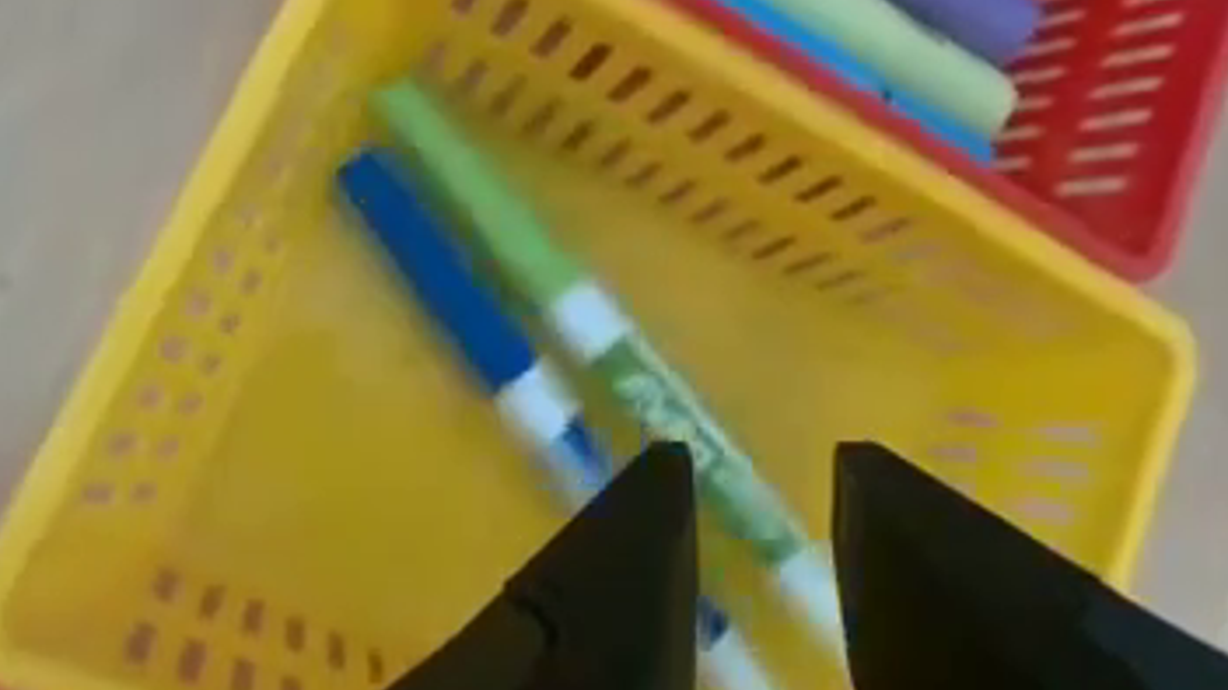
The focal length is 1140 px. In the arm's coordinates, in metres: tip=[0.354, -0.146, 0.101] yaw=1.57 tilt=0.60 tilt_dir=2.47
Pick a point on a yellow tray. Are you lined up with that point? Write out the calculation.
Yellow tray: at (225, 239)
Spot straight below the gripper: (486, 450)
Error right in the image ≈ -0.047 m
Error up in the image ≈ 0.029 m
Image right, in the arm's axes = (cos(yaw), sin(yaw)) = (cos(1.57), sin(1.57)) = (0.001, 1.000)
Image up, in the arm's axes = (-sin(yaw), cos(yaw)) = (-1.000, 0.001)
Move = error right × image right + error up × image up = -0.047 × (0.001, 1.000) + 0.029 × (-1.000, 0.001) = (-0.029, -0.047) m
Target = tip + move = (0.354, -0.146) + (-0.029, -0.047) = (0.325, -0.193) m
Distance to move = √((-0.029)² + (-0.047)²) = 0.055 m
Lined up (within 0.02 m)? 0.055 ≥ 0.02, so no
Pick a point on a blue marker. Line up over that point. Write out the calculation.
Blue marker: at (449, 292)
Spot straight below the gripper: (486, 450)
Error right in the image ≈ -0.011 m
Error up in the image ≈ 0.026 m
Image right, in the arm's axes = (cos(yaw), sin(yaw)) = (cos(1.57), sin(1.57)) = (0.001, 1.000)
Image up, in the arm's axes = (-sin(yaw), cos(yaw)) = (-1.000, 0.001)
Move = error right × image right + error up × image up = -0.011 × (0.001, 1.000) + 0.026 × (-1.000, 0.001) = (-0.026, -0.011) m
Target = tip + move = (0.354, -0.146) + (-0.026, -0.011) = (0.328, -0.157) m
Distance to move = √((-0.026)² + (-0.011)²) = 0.028 m
Lined up before the move (within 0.02 m)? 0.028 ≥ 0.02, so no
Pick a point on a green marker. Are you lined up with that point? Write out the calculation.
Green marker: at (540, 274)
Spot straight below the gripper: (486, 450)
Error right in the image ≈ 0.000 m
Error up in the image ≈ 0.028 m
Image right, in the arm's axes = (cos(yaw), sin(yaw)) = (cos(1.57), sin(1.57)) = (0.001, 1.000)
Image up, in the arm's axes = (-sin(yaw), cos(yaw)) = (-1.000, 0.001)
Move = error right × image right + error up × image up = 0.000 × (0.001, 1.000) + 0.028 × (-1.000, 0.001) = (-0.028, 0.000) m
Target = tip + move = (0.354, -0.146) + (-0.028, 0.000) = (0.326, -0.146) m
Distance to move = √((-0.028)² + 0.000²) = 0.028 m
Lined up (within 0.02 m)? 0.028 ≥ 0.02, so no
